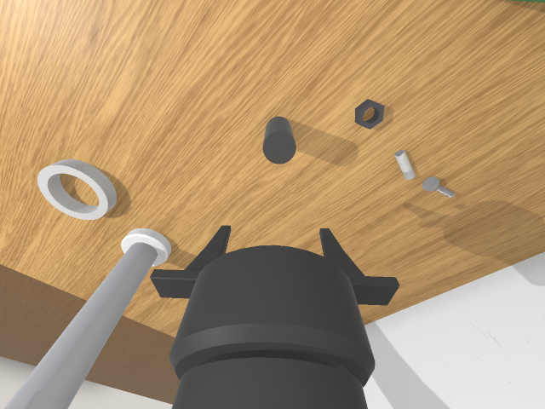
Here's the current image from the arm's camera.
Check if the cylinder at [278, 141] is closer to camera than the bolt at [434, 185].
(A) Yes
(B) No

(A) Yes

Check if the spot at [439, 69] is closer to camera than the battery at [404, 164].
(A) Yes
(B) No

(A) Yes

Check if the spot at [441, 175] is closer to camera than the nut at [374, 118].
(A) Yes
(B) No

(B) No

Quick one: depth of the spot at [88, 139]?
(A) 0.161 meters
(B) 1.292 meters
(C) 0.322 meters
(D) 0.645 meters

(C) 0.322 meters

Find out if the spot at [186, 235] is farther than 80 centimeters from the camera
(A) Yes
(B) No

(B) No

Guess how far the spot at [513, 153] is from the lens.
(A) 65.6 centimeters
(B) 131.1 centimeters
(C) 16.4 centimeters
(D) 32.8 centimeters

(D) 32.8 centimeters

